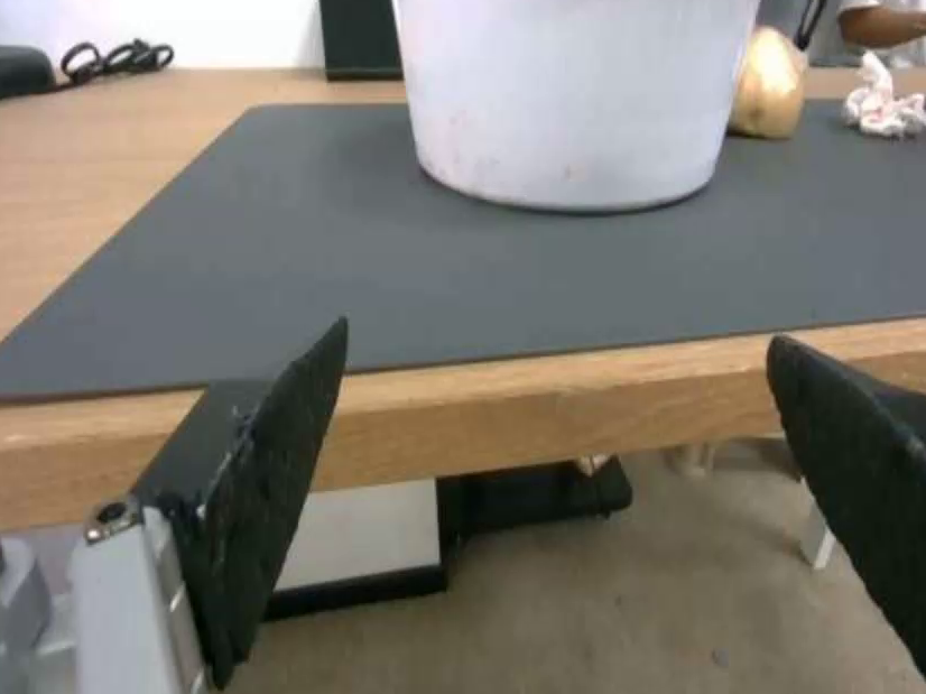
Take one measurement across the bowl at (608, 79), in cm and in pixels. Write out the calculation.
Real size ≈ 18.1 cm
Opposite edges: (405, 79), (735, 79)
Size in pixels = 735 - 405 = 330 px
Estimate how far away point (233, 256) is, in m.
0.241
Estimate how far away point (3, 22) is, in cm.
65.8
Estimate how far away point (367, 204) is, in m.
0.298
